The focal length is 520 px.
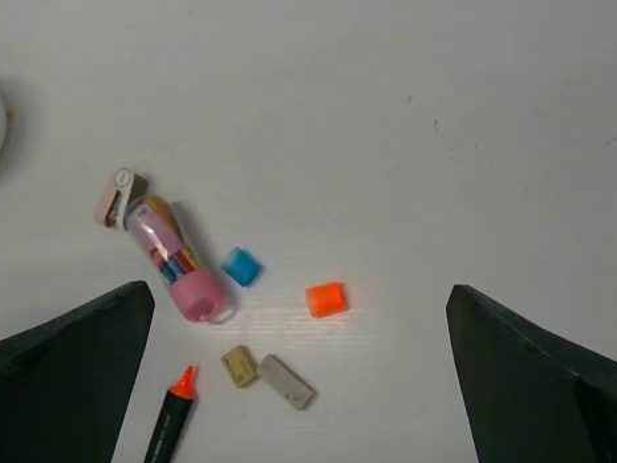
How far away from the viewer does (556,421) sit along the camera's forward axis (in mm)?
81

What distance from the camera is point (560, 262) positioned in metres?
0.426

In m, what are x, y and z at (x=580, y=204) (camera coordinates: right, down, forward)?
(0.228, -0.022, 0.431)

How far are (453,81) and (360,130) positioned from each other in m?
0.098

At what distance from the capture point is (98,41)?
2.029ft

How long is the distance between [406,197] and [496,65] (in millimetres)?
149

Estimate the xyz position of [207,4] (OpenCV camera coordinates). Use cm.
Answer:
(-11.3, -25.6, 58.5)

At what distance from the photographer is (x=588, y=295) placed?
416 mm

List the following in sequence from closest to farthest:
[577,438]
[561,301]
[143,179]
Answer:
[577,438] < [561,301] < [143,179]

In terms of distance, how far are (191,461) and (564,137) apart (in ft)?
1.454

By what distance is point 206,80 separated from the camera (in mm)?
564

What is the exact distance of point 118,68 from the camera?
1.973 ft

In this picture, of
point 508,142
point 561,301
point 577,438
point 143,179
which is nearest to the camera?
point 577,438

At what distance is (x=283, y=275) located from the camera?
492mm

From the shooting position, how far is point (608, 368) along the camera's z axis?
0.284ft

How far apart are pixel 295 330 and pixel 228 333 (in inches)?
2.60

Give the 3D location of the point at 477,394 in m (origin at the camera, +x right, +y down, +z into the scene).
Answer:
(0.040, 0.039, 0.122)

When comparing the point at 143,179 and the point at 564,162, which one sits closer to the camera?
the point at 564,162

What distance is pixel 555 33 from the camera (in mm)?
468

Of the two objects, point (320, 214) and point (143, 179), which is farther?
point (143, 179)

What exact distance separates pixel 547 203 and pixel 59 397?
42.6 centimetres

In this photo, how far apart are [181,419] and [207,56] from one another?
376 millimetres
